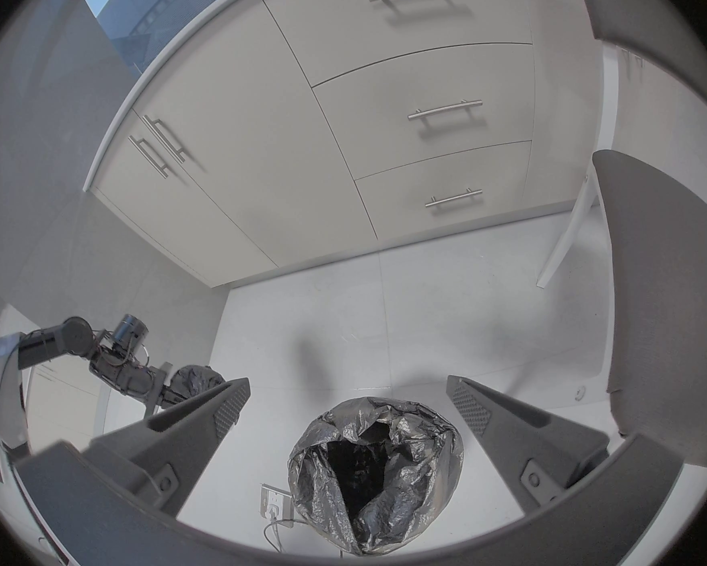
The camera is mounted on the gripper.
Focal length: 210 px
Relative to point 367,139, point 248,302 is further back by 49.9 cm.
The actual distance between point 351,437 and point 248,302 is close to 79.8 cm.
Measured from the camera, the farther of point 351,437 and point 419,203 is point 419,203.
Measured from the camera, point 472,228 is 66.3 cm away.
